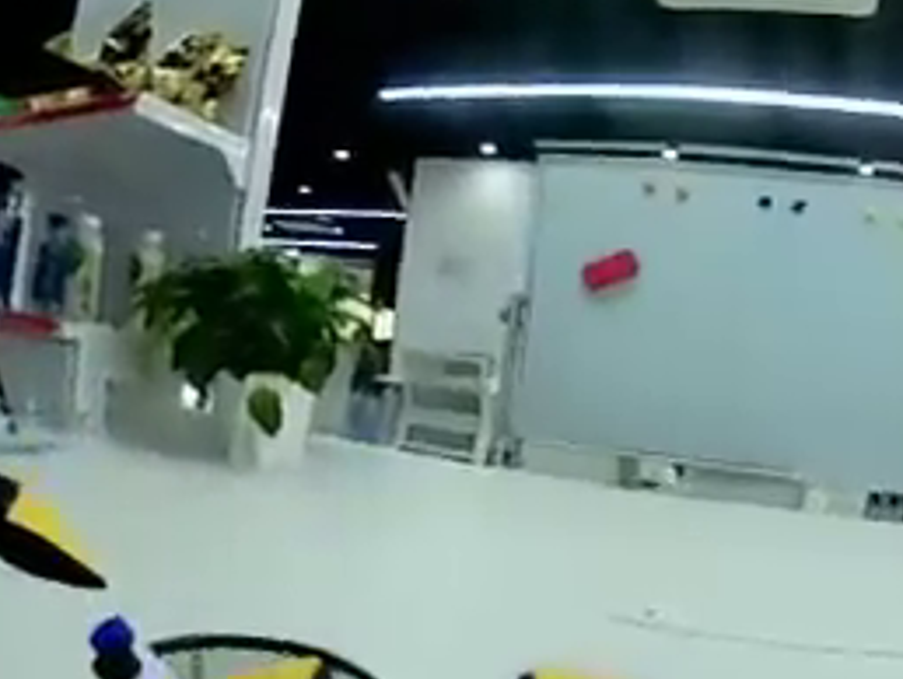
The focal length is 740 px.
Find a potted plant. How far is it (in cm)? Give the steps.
Pixel: (260, 320)
Edges: (197, 387), (347, 290)
Apparent size = sqrt((347 - 197)^2 + (387 - 290)^2) = 179 px
Real size ≈ 25.7 cm
Distance from the camera = focal length * real size / apparent size = 740 * 25.7 / 179 = 106.2 cm
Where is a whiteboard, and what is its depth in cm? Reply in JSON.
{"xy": [782, 334], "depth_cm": 129.2}
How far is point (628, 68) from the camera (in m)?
4.240
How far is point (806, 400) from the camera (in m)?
1.268
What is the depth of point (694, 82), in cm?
412.6
